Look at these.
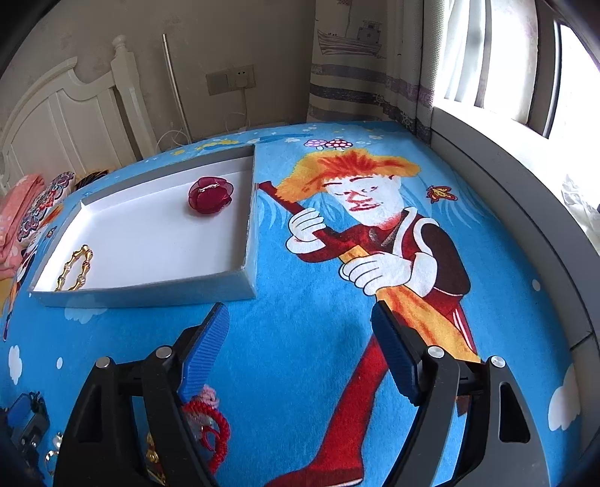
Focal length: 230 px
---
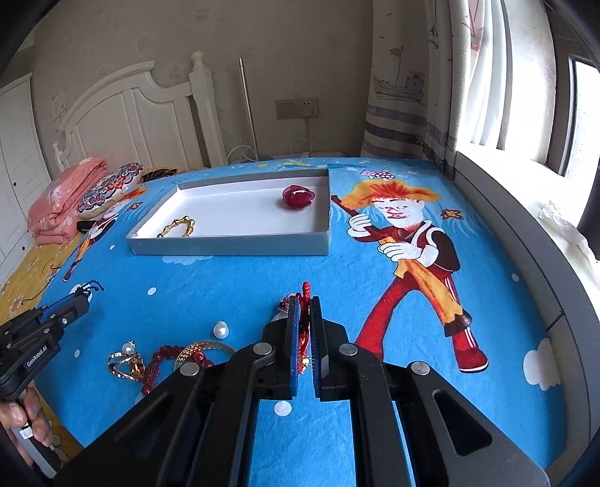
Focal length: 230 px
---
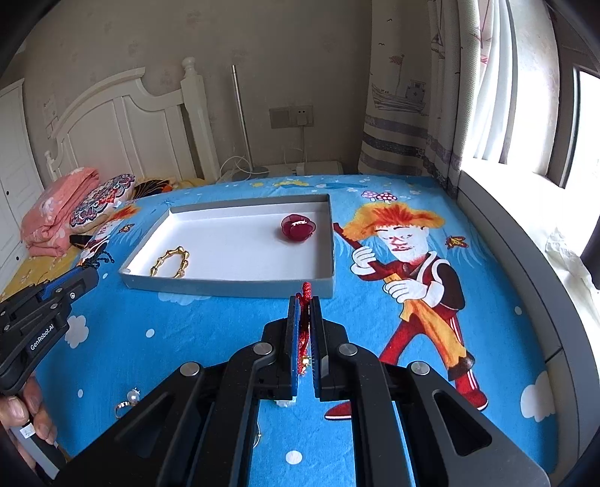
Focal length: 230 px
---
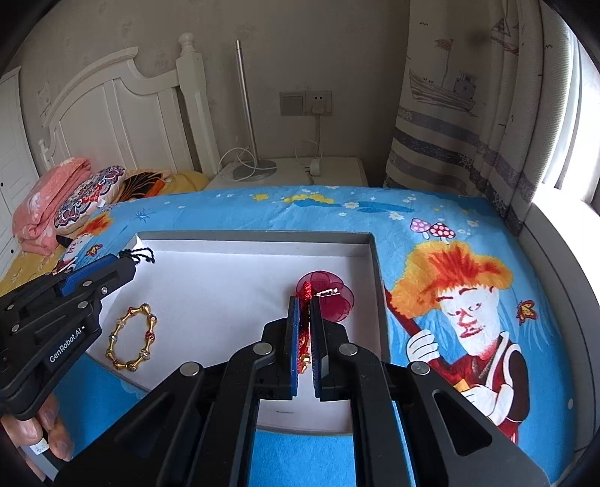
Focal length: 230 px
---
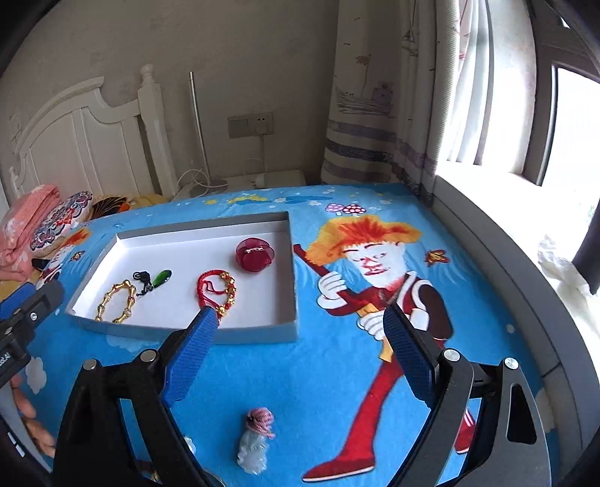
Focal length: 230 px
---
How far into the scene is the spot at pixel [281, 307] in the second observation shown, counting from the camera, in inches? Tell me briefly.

Roughly 8.0 inches from the viewpoint.

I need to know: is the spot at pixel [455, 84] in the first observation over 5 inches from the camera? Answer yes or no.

Yes

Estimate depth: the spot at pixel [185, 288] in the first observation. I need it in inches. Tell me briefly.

5.0 inches.

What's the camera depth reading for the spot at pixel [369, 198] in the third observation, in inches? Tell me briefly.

Somewhere near 15.4 inches.

